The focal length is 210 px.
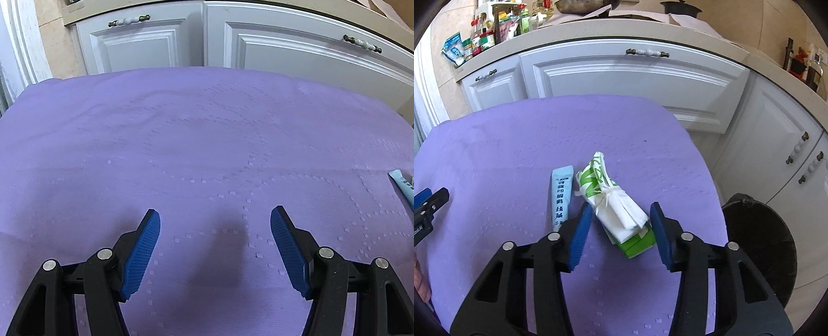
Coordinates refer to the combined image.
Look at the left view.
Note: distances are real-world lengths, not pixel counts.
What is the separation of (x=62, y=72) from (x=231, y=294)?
0.661 meters

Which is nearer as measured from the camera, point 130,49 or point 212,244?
point 212,244

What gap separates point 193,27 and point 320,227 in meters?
0.497

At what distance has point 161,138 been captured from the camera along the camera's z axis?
0.639ft

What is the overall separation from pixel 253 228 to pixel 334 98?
0.237 m

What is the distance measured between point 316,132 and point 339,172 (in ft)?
0.182

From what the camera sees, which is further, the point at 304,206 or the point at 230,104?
the point at 230,104

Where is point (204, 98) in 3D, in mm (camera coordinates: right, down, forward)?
(-4, -83, 239)

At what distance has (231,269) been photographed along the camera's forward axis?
11.6 cm

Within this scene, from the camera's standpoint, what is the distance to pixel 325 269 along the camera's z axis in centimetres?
6.5

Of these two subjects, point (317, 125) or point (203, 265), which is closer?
point (203, 265)

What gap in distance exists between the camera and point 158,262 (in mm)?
119

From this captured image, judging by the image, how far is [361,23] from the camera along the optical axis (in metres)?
0.313

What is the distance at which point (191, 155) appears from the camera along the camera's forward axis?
0.180 meters

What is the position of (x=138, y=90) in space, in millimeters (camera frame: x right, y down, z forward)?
(-95, -106, 258)

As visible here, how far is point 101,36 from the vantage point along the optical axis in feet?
1.446

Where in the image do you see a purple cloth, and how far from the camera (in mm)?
(178, 150), 184 mm

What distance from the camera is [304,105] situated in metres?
0.232
